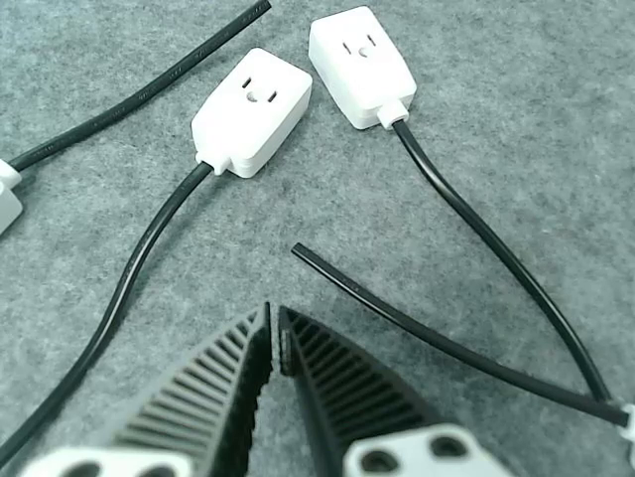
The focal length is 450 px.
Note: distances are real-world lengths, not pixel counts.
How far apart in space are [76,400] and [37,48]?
0.158 meters

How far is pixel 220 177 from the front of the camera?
0.617 ft

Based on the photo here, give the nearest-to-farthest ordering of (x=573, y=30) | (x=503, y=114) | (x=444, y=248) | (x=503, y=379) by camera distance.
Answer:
(x=503, y=379) < (x=444, y=248) < (x=503, y=114) < (x=573, y=30)

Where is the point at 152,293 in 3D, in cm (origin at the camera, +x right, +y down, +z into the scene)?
(-6.1, 2.0, 16.8)

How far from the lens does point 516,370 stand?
0.559 ft

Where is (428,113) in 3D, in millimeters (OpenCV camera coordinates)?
(52, -59, 209)

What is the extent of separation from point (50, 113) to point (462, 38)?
0.648ft

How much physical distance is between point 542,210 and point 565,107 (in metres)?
0.059

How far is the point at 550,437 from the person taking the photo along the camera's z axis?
0.163 m

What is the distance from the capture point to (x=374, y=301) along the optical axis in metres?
0.172

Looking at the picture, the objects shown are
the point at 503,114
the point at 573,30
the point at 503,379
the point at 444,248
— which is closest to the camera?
the point at 503,379

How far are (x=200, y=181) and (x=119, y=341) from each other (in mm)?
66

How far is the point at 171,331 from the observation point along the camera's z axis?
164mm

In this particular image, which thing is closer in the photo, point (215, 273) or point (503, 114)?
point (215, 273)

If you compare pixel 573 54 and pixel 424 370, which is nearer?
pixel 424 370

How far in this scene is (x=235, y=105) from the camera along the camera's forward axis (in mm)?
178

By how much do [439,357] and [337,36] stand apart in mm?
139

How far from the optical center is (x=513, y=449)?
0.526 feet

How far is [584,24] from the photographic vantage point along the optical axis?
0.238 m

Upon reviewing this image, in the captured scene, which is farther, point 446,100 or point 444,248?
point 446,100

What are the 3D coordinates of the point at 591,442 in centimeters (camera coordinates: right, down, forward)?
(10.1, 7.3, 16.3)

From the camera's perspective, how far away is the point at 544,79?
8.75 inches

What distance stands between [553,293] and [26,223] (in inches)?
8.32
